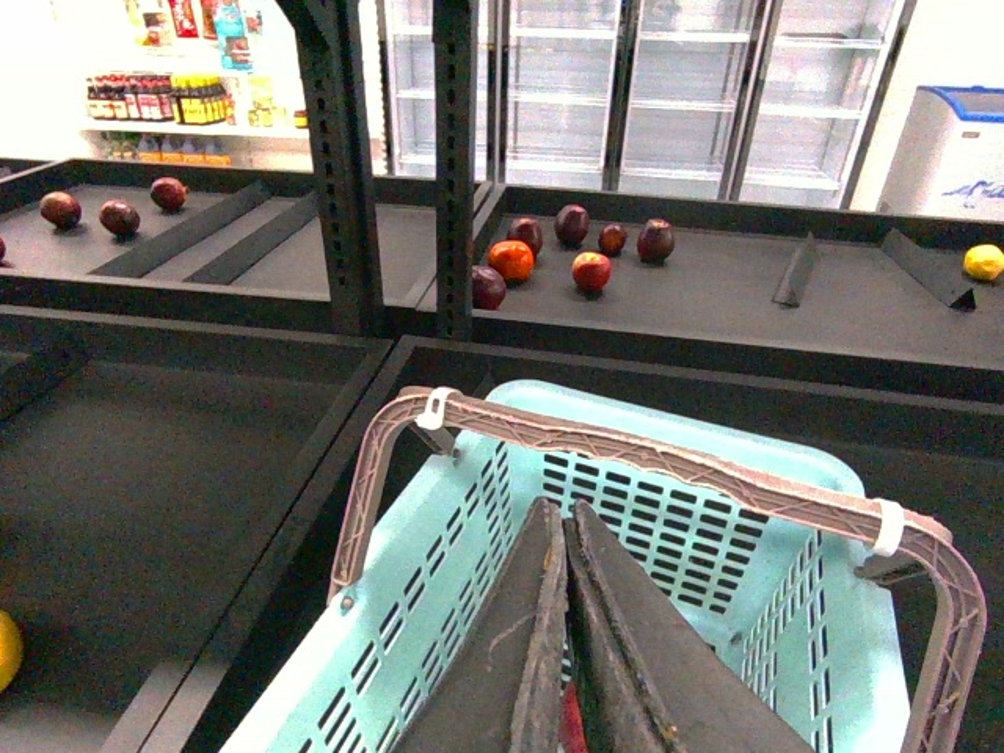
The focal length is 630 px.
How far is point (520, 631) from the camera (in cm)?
6.6
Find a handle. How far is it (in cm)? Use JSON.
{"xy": [873, 521], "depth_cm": 25.8}
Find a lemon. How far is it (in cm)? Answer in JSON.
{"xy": [984, 259], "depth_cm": 129.9}
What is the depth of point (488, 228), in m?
1.37
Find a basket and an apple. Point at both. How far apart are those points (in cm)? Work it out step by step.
Basket: at (769, 589), depth ≈ 51.1 cm
Apple: at (590, 267), depth ≈ 120.4 cm
Difference across the image ≈ 39.5 cm
Depth difference = 120.4 - 51.1 = 69.3 cm
Distance = √(difference across the image² + depth difference²) = √(39.5² + 69.3²) = 79.8 cm
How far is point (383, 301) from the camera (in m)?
0.94
